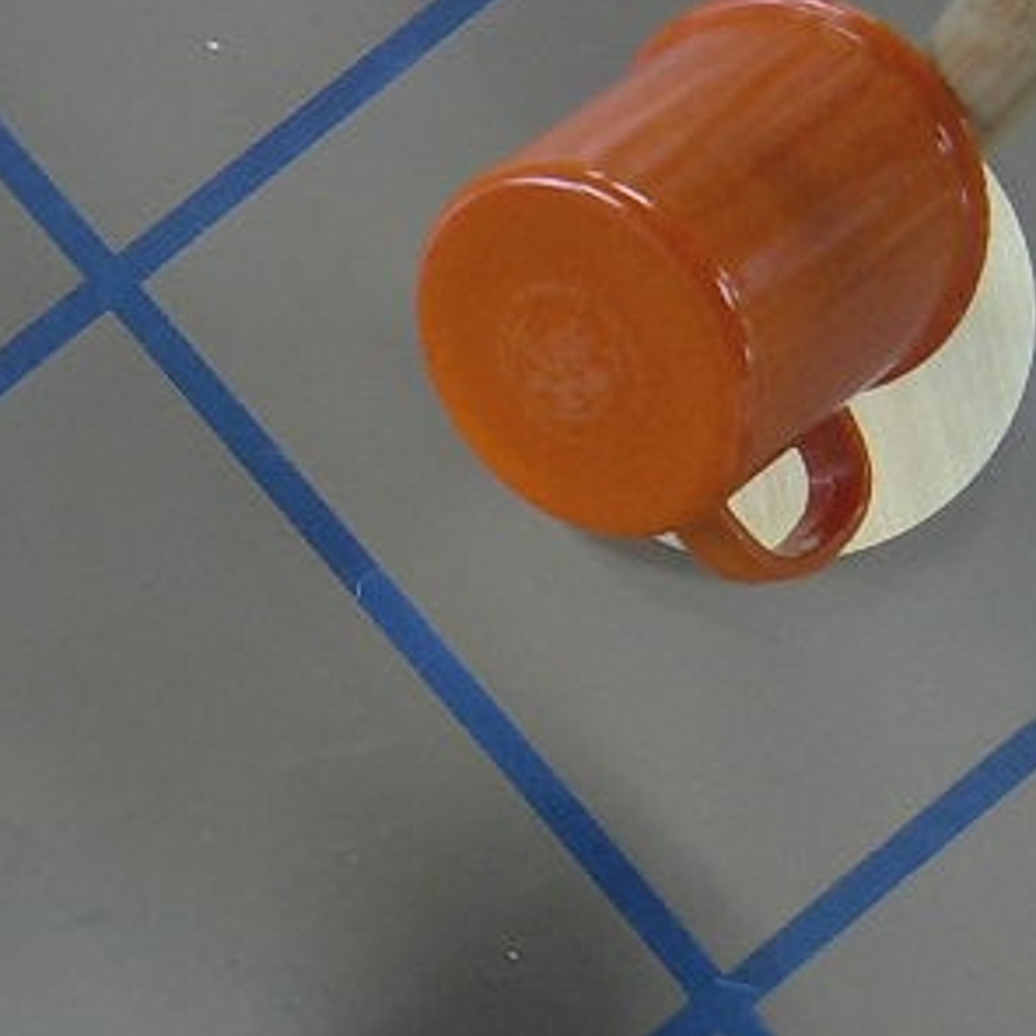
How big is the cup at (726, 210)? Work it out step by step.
Physical size ≈ 9.4 cm
Edge pixels: (575, 524), (828, 1)
Apparent size = sqrt((828 - 575)^2 + (524 - 1)^2) = 581 px
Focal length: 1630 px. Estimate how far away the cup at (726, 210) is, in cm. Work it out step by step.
Depth = focal length * physical size / apparent size = 1630 * 9.4 / 581 = 26.4 cm
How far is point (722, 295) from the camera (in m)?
0.239
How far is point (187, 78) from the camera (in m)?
0.426
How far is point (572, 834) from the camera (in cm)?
40.3
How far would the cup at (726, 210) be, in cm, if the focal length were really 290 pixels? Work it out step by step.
Depth = focal length * physical size / apparent size = 290 * 9.4 / 581 = 4.7 cm
